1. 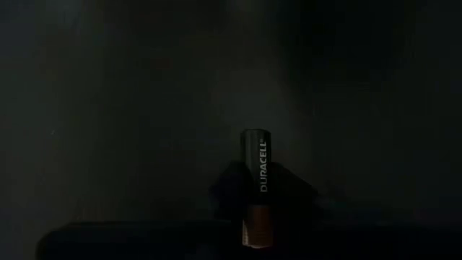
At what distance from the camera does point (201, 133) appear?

9 cm

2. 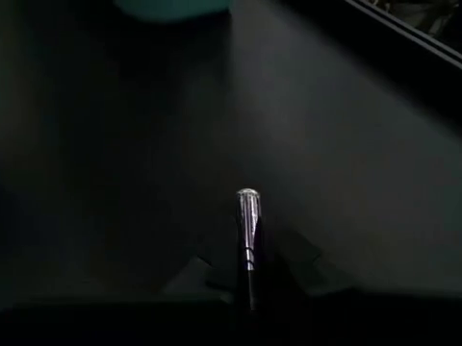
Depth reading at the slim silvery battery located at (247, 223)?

10 cm

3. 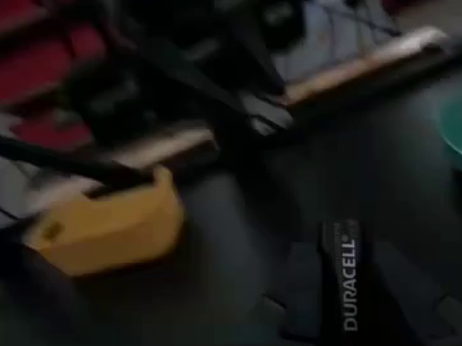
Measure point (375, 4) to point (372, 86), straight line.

317 cm

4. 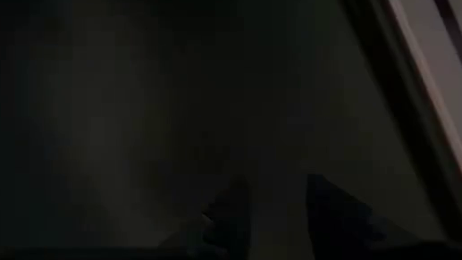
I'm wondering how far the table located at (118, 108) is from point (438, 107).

27 cm

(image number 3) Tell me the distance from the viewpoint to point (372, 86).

59 cm

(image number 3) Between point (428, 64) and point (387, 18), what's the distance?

320 cm

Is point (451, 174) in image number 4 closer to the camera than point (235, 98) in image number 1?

No

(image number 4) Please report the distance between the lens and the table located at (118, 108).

23 cm

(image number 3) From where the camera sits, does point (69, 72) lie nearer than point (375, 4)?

Yes

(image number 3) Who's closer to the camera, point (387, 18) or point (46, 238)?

Point (46, 238)

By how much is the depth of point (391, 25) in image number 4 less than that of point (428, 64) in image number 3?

34 cm

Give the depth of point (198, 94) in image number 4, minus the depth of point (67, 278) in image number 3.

-28 cm

